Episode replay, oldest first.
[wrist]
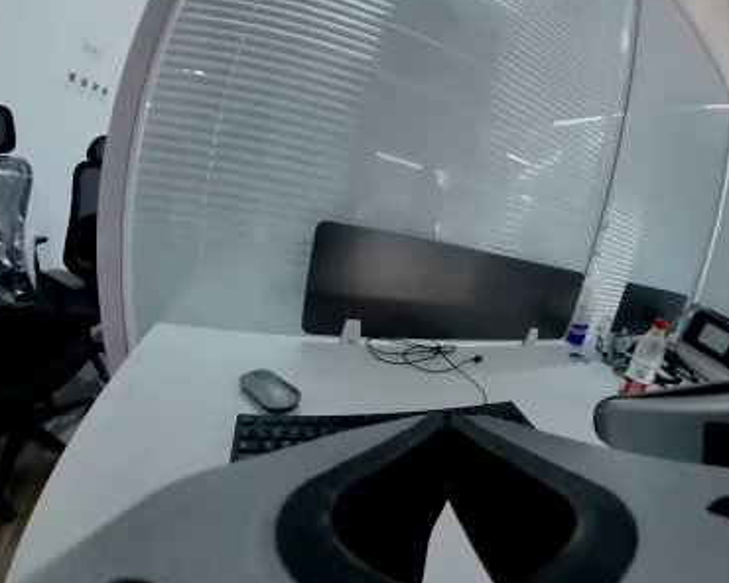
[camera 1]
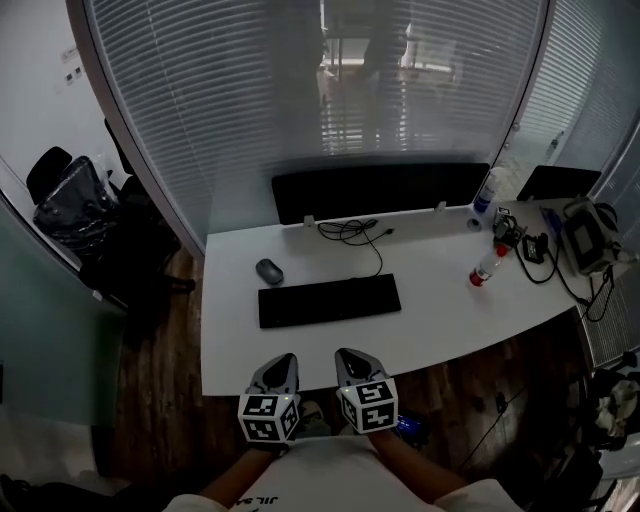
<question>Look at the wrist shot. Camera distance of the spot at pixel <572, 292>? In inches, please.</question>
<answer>Looks like 30.4 inches.</answer>
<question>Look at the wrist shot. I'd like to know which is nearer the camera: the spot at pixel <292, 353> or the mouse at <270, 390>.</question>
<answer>Should be the mouse at <270, 390>.</answer>
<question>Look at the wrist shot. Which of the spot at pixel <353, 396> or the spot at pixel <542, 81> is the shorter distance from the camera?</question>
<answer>Looks like the spot at pixel <353, 396>.</answer>
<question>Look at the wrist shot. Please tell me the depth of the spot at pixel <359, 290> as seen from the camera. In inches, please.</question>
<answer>24.7 inches, roughly.</answer>
